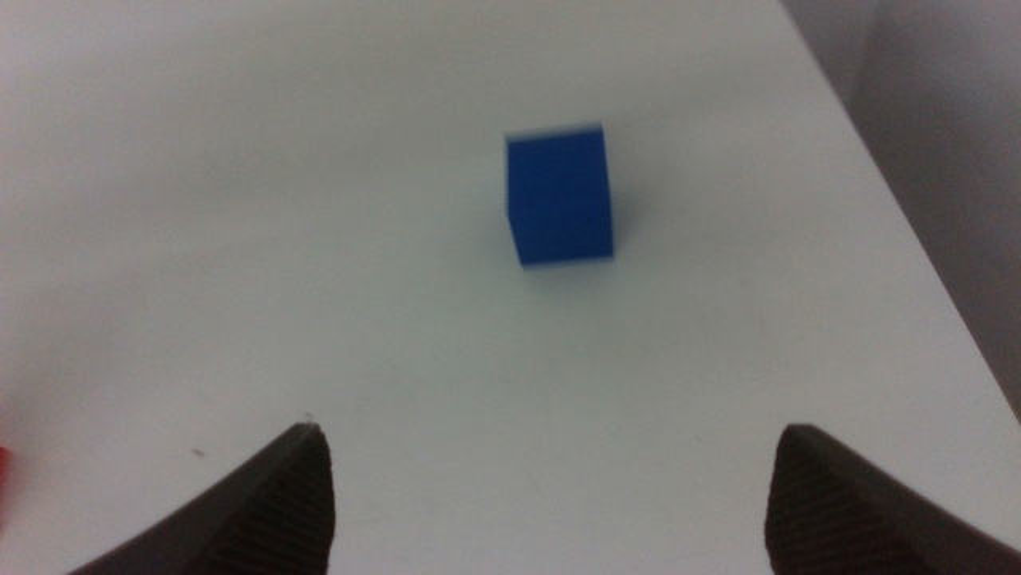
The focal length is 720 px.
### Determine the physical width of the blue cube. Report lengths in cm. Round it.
5 centimetres

